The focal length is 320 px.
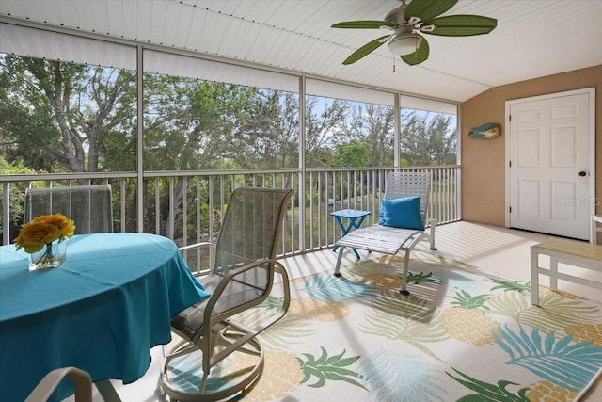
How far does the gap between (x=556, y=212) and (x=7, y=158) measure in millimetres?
7584

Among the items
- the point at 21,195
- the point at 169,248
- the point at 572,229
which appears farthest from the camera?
the point at 572,229

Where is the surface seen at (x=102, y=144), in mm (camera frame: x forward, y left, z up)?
(4332, 2680, 760)

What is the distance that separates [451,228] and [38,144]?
6.31m

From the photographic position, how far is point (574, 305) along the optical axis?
267 centimetres

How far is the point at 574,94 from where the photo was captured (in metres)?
4.84

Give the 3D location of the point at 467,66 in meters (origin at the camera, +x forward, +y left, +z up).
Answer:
(4.59, -2.38, 1.92)

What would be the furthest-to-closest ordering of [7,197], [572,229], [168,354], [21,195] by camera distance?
[572,229] → [21,195] → [7,197] → [168,354]

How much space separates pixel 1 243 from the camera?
3002mm

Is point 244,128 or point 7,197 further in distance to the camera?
point 244,128

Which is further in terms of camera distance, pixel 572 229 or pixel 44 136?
pixel 572 229

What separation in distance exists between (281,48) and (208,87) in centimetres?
233

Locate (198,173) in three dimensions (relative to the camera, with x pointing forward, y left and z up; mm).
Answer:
(3404, 1090, 289)

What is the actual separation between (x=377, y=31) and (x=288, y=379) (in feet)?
10.9

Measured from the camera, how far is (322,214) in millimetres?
5098

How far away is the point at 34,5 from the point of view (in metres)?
2.40

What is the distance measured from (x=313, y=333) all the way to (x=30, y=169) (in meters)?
3.86

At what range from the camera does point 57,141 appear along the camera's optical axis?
3988 mm

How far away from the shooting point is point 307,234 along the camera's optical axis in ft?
17.3

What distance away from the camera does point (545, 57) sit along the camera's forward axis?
4.32 meters

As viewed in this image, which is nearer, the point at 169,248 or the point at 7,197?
the point at 169,248

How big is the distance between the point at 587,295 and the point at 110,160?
558 cm

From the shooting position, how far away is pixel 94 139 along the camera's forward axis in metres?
4.25
